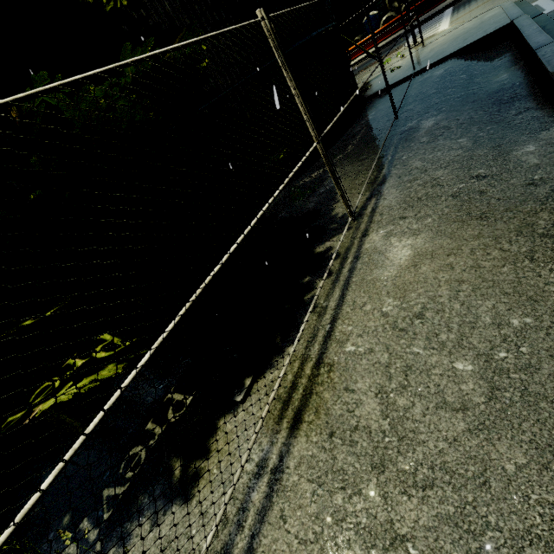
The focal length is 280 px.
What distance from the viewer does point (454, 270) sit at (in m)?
3.10

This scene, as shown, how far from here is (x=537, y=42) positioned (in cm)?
620

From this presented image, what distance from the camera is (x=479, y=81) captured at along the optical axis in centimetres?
736

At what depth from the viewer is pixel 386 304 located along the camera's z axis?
3199 millimetres

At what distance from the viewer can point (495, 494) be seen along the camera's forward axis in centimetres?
182

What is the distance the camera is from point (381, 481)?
6.98ft

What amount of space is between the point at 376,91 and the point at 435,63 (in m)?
2.17

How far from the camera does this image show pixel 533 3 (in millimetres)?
10094

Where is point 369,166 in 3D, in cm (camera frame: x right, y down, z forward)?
(213, -256, 641)

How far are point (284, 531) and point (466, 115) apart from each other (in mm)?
7743

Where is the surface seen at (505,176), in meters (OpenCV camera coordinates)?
(3.27, -1.44, 3.96)

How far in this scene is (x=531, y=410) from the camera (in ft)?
6.90

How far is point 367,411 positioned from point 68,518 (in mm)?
3703

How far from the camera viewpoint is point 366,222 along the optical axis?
469 cm

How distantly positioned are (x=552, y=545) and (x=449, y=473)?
546 millimetres

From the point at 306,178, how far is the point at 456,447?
24.3ft

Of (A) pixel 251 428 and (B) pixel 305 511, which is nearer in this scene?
(B) pixel 305 511

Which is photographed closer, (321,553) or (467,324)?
(321,553)

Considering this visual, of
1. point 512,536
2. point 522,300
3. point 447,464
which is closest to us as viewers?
point 512,536

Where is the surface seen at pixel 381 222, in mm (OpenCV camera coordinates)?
(1678, -884, 4457)

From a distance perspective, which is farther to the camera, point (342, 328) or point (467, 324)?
point (342, 328)

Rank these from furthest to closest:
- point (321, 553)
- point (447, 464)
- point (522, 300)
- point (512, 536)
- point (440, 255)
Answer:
1. point (440, 255)
2. point (522, 300)
3. point (447, 464)
4. point (321, 553)
5. point (512, 536)

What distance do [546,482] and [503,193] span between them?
3.42 meters
